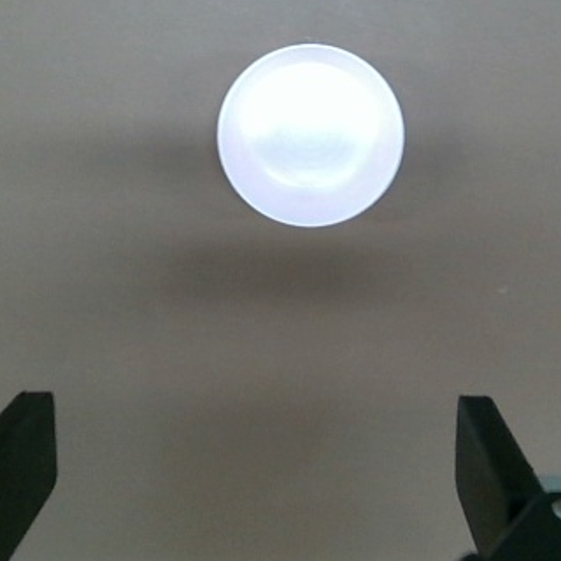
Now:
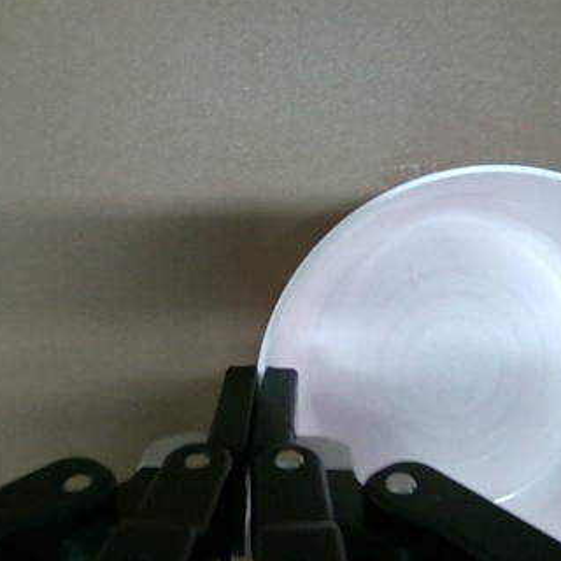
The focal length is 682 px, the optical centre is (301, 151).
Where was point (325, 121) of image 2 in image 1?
[266, 19]
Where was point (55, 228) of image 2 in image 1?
[151, 61]
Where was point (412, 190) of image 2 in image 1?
[294, 47]
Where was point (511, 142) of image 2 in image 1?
[346, 31]
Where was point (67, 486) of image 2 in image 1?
on the gripper
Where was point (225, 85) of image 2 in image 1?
[224, 1]
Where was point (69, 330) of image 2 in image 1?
[157, 103]
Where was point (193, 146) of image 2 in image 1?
[210, 27]
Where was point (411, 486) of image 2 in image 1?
on the gripper
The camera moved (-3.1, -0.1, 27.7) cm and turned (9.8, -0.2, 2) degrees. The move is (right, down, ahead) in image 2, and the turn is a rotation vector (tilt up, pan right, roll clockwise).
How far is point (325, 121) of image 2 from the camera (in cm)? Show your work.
Same point in image 1: (266, 19)
Lens distortion: small
Corrected for the turn = (266, 19) rotated by (-9.8, 0.2, -2) degrees = (267, 138)
Parallax in x = 267 - 325 = -58 px
Pixels from centre = 267 - 301 = -34 px
Depth = (focal length * move right - pixels from centre * move ahead) / parallax = (682 * (-3.1) - (-34) * 27.7) / (-58) = (-2114.2 - (-941.8)) / (-58) = -1172.4 / (-58) = 20.2 cm
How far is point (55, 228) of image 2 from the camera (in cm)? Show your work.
Same point in image 1: (151, 61)
Lens distortion: small
Corrected for the turn = (151, 61) rotated by (-9.8, 0.2, -2) degrees = (154, 183)
Parallax in x = 154 - 55 = 99 px
Pixels from centre = 154 - 301 = -147 px
Depth = (focal length * move right - pixels from centre * move ahead) / parallax = (682 * (-3.1) - (-147) * 27.7) / 99 = (-2114.2 - (-4071.9)) / 99 = 1957.7 / 99 = 19.8 cm
